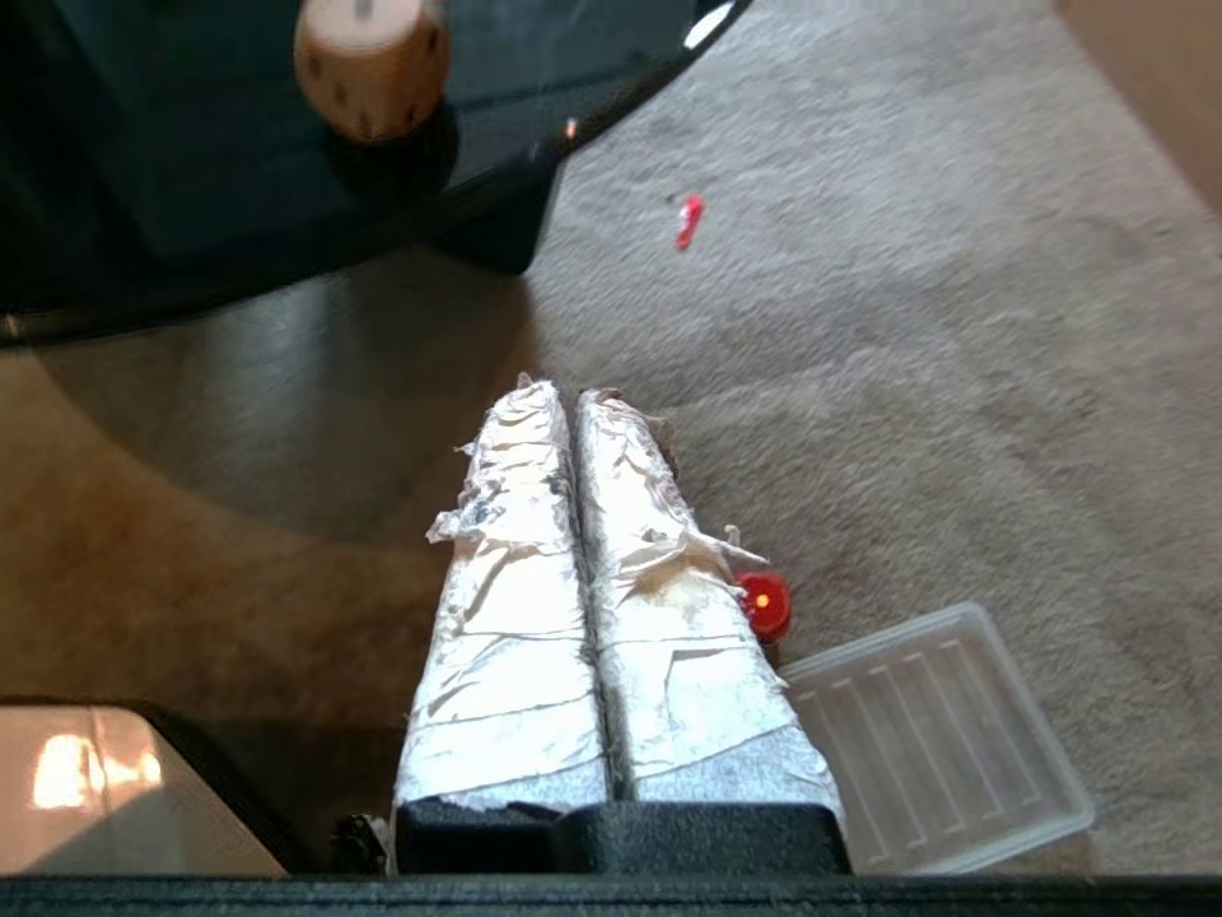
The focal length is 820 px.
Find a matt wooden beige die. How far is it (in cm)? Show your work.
Position in the image: (372, 42)
Endpoints: (295, 71), (447, 71)
Span in the image = 447 - 295 = 152 px
True span: about 6.5 cm
Depth = focal length * true span / span in the image = 820 * 6.5 / 152 = 35.1 cm
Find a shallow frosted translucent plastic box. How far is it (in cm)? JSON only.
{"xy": [960, 787], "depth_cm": 66.2}
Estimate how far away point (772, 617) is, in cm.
67.3
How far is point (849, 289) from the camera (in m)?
0.85
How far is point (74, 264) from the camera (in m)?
0.35
